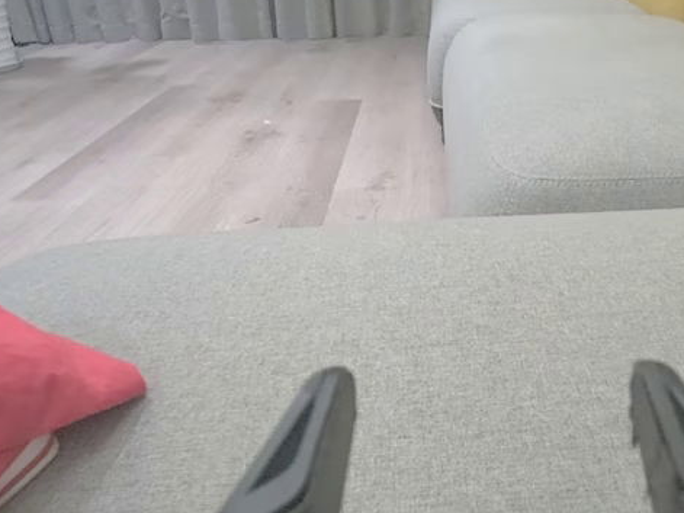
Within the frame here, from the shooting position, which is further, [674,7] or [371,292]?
[674,7]

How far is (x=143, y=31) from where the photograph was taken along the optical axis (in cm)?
397.0

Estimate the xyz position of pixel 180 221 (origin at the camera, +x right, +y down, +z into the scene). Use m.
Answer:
(-0.330, -0.070, 1.607)

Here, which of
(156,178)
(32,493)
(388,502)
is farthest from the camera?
(156,178)

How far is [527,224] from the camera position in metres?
0.482

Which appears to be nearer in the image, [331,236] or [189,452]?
[189,452]

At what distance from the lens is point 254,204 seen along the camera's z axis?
65.33 inches

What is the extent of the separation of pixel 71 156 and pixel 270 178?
62.4 cm

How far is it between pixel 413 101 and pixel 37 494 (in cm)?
232.7

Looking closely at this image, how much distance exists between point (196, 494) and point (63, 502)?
5.1 cm

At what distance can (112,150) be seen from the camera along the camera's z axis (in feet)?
7.037

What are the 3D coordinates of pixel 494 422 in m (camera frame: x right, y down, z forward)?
(0.062, 0.068, 0.283)

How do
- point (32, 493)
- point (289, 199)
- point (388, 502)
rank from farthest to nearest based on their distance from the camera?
point (289, 199), point (32, 493), point (388, 502)

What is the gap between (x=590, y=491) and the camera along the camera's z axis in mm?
243

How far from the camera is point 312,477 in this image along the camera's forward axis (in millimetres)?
83

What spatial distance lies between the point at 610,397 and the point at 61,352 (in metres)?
0.222

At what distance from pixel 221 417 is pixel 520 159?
0.518 m

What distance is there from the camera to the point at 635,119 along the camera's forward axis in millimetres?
757

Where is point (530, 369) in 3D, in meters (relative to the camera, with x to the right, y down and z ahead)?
(0.085, 0.051, 0.310)

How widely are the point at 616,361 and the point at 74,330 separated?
0.927ft

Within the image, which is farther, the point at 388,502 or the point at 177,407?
the point at 177,407

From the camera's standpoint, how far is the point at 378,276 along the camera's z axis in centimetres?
41.8

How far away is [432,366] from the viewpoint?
323mm
